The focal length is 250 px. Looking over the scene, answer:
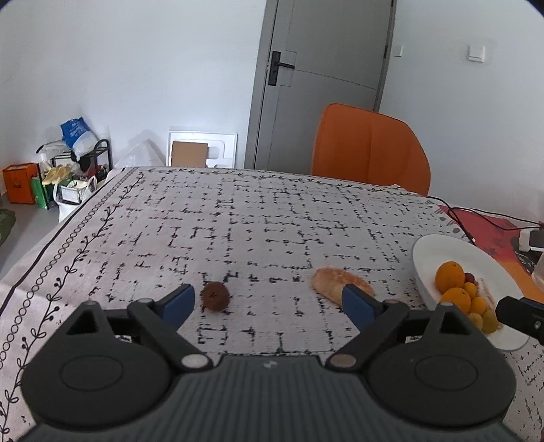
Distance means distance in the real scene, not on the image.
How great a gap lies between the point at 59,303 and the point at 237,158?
1615mm

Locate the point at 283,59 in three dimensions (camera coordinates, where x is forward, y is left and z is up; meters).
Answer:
(1.342, -0.084, 1.060)

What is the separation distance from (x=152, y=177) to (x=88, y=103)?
63.79 inches

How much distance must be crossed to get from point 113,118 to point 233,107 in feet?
2.848

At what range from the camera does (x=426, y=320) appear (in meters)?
0.079

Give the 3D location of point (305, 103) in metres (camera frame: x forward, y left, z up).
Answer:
(1.518, -0.234, 0.819)

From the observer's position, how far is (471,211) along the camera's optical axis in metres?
0.558

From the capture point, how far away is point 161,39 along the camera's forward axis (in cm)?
117.7

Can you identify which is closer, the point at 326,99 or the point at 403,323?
the point at 403,323

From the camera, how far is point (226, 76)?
1384 mm

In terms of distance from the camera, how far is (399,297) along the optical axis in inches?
9.75

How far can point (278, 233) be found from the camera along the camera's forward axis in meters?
0.316

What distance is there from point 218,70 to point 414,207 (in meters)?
1.448

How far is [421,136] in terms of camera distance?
114.9cm

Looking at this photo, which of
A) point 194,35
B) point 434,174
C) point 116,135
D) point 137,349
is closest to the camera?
point 137,349

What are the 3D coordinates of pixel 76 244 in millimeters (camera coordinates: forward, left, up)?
(240, 234, -21)

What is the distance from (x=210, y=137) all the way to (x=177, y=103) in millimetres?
328

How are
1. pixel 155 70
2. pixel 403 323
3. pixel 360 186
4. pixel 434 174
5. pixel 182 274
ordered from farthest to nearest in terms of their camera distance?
pixel 155 70, pixel 434 174, pixel 360 186, pixel 182 274, pixel 403 323

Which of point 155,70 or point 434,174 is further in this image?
point 155,70

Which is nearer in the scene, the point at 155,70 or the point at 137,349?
the point at 137,349

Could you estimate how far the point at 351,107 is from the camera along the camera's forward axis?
0.739 metres

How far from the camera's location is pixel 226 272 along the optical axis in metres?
0.247

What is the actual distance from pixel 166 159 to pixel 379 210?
59.58 inches
